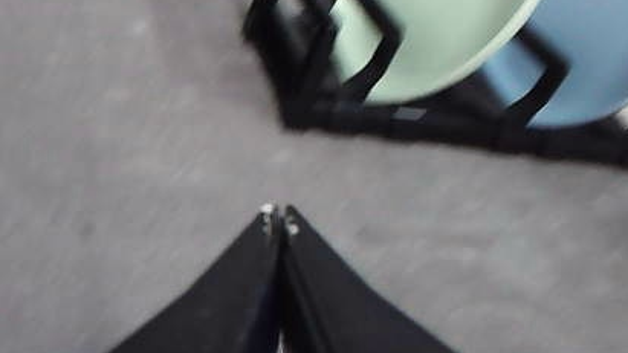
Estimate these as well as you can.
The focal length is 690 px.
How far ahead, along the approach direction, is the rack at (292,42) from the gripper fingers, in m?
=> 0.339 m.
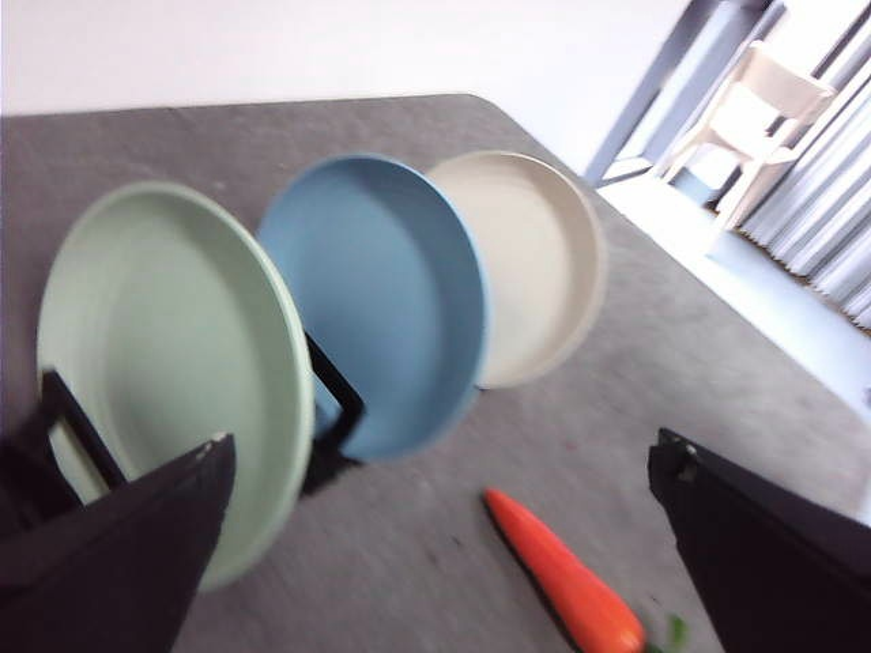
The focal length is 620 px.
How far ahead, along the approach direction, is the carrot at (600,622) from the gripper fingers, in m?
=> 0.201 m.
